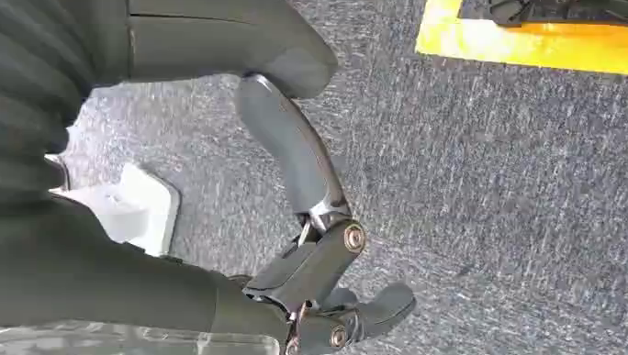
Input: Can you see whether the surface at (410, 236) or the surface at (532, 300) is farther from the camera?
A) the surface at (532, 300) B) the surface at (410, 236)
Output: B
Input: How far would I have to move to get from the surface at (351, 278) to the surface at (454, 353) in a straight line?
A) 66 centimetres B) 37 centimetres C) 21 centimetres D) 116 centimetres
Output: C
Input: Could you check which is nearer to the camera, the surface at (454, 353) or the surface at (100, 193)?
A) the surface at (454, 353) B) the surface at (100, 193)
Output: A
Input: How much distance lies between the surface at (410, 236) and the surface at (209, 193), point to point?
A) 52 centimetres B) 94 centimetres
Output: A
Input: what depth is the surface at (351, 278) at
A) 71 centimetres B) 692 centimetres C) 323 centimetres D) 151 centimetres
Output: A
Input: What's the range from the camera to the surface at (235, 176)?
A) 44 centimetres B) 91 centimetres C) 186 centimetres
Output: B
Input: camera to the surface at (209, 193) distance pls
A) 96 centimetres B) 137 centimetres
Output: A
